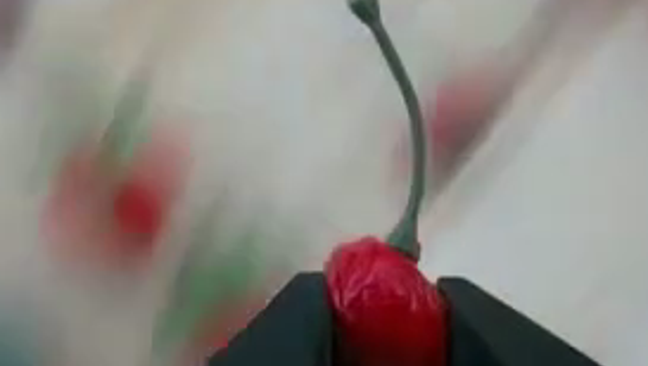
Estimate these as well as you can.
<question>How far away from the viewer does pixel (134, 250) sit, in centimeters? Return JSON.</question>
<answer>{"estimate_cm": 21.3}</answer>
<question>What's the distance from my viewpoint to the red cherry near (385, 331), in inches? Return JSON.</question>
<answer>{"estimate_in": 3.7}</answer>
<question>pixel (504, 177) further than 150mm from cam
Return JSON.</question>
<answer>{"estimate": true}</answer>
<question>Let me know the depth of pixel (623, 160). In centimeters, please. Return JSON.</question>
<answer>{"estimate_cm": 23.8}</answer>
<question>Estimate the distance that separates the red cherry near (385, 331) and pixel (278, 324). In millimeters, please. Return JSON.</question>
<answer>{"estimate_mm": 14}</answer>
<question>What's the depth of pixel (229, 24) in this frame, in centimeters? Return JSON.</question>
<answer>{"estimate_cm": 23.0}</answer>
